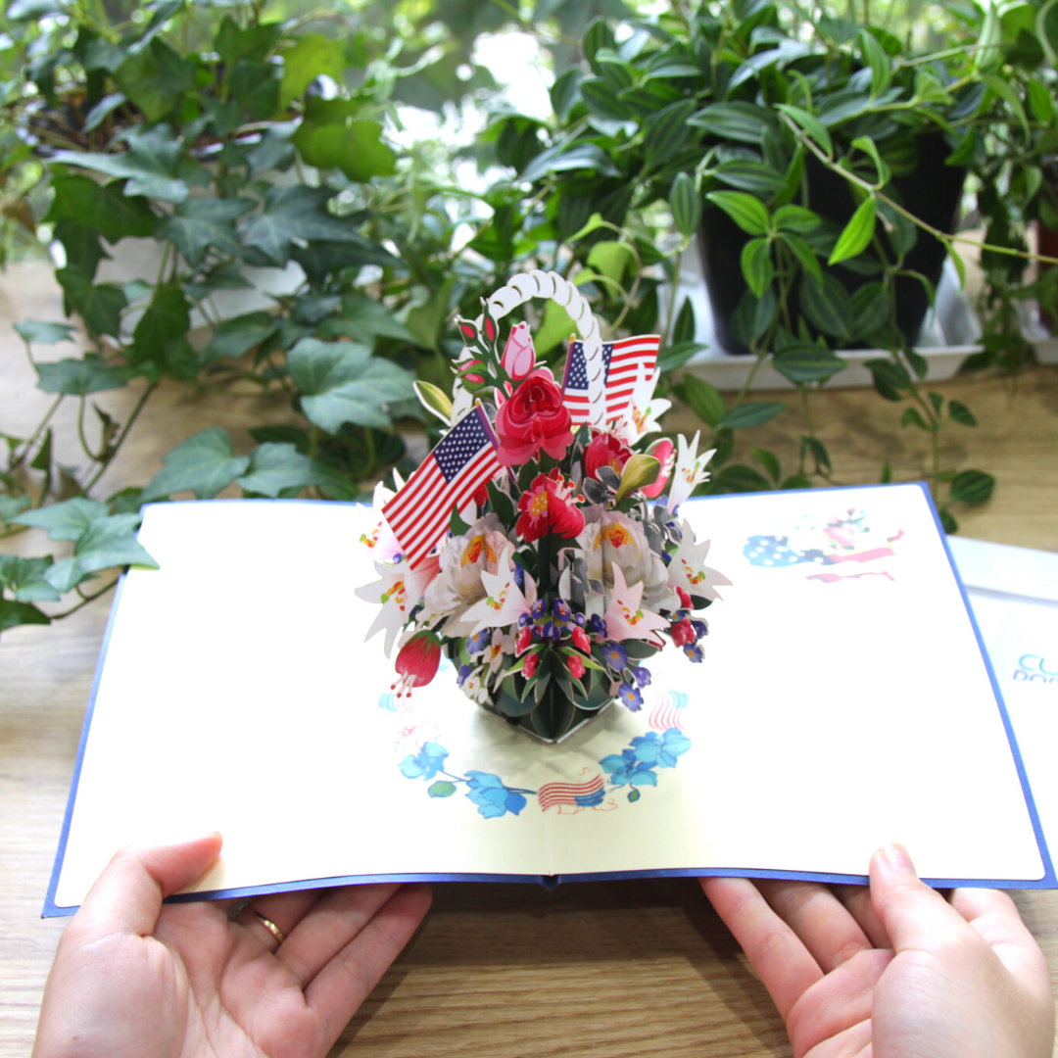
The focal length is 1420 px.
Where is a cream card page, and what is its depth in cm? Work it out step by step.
Pixel: (615, 795)
Endpoints: (89, 722), (1007, 722)
Size in the image = 1007 − 89 = 918 px
Real size ≈ 36.3 cm
Depth = focal length × real size ÷ size in the image = 1420 × 36.3 ÷ 918 = 56.2 cm
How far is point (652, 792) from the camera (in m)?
0.543
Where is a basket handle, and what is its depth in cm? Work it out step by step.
Pixel: (577, 313)
Endpoints: (519, 273), (604, 423)
Size in the image = √((604 − 519)² + (423 − 273)²) = 172 px
Real size ≈ 5.9 cm
Depth = focal length × real size ÷ size in the image = 1420 × 5.9 ÷ 172 = 48.7 cm
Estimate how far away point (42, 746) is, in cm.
62.8
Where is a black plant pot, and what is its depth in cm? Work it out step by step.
Pixel: (839, 209)
Endpoints: (708, 282), (960, 200)
Size in the image = √((960 − 708)² + (282 − 200)²) = 265 px
Real size ≈ 14.1 cm
Depth = focal length × real size ÷ size in the image = 1420 × 14.1 ÷ 265 = 75.6 cm
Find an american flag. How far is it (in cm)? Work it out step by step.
Pixel: (444, 486)
Endpoints: (401, 547), (488, 420)
Size in the image = √((488 − 401)² + (547 − 420)²) = 154 px
Real size ≈ 5.3 cm
Depth = focal length × real size ÷ size in the image = 1420 × 5.3 ÷ 154 = 48.9 cm
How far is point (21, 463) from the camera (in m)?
0.805
